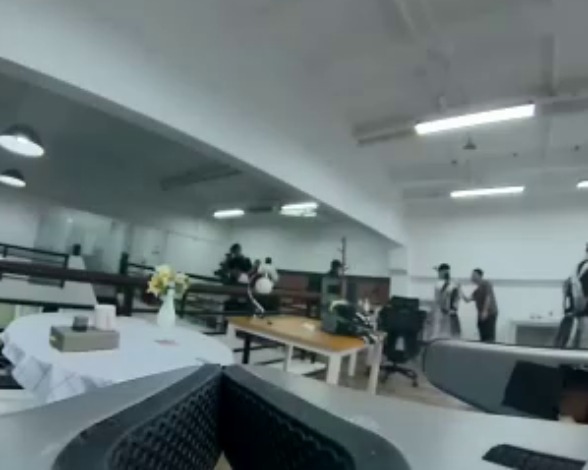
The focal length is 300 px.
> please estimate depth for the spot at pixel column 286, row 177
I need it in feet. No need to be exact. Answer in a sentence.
From where the picture was taken, the spot at pixel column 286, row 177 is about 10 ft away.
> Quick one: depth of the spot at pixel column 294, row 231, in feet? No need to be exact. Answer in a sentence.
The distance from the camera to the spot at pixel column 294, row 231 is 22 ft.
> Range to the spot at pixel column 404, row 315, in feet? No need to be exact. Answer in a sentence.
Looking through the camera, the spot at pixel column 404, row 315 is about 11 ft away.
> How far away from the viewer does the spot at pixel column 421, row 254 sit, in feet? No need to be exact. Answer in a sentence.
Looking through the camera, the spot at pixel column 421, row 254 is about 21 ft away.
